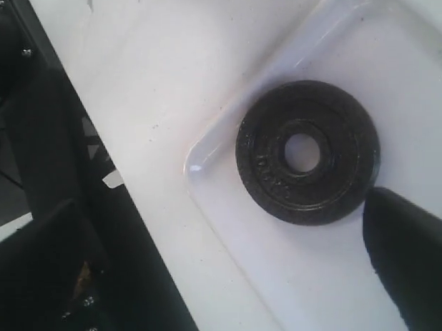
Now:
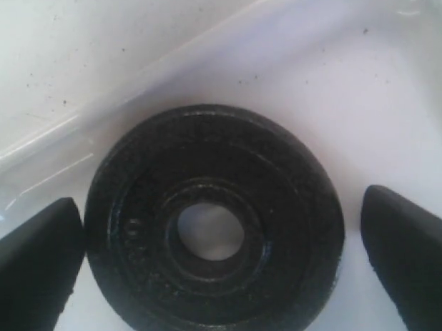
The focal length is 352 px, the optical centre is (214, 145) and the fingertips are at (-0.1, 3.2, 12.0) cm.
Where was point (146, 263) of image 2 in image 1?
[271, 178]
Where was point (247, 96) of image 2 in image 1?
[309, 74]
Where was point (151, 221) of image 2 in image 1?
[269, 152]
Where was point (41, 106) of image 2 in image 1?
[210, 113]
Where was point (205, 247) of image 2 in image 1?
[301, 165]
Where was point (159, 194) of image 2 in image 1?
[271, 136]
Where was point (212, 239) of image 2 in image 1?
[304, 161]
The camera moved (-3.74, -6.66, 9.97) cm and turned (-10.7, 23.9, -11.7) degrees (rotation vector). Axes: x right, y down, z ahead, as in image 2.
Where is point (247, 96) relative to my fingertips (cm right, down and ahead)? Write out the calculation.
Match in image 1: (309, 74)
Lens distortion: small
Without the rotation = (309, 74) rotated by (10.7, -23.9, 11.7) degrees = (181, 12)
Shift in y = 12 - 96 = -84 px
Pixels from centre = 12 - 145 = -133 px
Depth = (focal length · move down - pixels from centre · move ahead) / shift = (352 · (-6.66) - (-133) · 9.97) / (-84) = (-2344.32 - (-1326.01)) / (-84) = -1018.31 / (-84) = 12.1 cm
Right of the camera = (x - centre x) · depth / focal length = (247 - 214) · 12.1 / 352 = 1.1 cm
Down from the camera = (y - centre y) · depth / focal length = (96 - 145) · 12.1 / 352 = -1.7 cm
Offset = (right, down, depth) - fingertips = (1.1, -1.7, 12.1) - (-0.1, 3.2, 12.0) = (1.2, -4.9, 0.1) cm
Between the fingers? no
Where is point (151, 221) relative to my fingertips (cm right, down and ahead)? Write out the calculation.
Match in image 1: (269, 152)
Lens distortion: small
Without the rotation = (269, 152) rotated by (10.7, -23.9, 11.7) degrees = (124, 80)
Shift in y = 80 - 221 = -141 px
Pixels from centre = 80 - 145 = -65 px
Depth = (focal length · move down - pixels from centre · move ahead) / shift = (352 · (-6.66) - (-65) · 9.97) / (-141) = (-2344.32 - (-648.05)) / (-141) = -1696.27 / (-141) = 12.0 cm
Right of the camera = (x - centre x) · depth / focal length = (151 - 214) · 12.0 / 352 = -2.1 cm
Down from the camera = (y - centre y) · depth / focal length = (221 - 145) · 12.0 / 352 = 2.6 cm
Offset = (right, down, depth) - fingertips = (-2.1, 2.6, 12.0) - (-0.1, 3.2, 12.0) = (-2.0, -0.6, 0.0) cm
Between the fingers? maybe
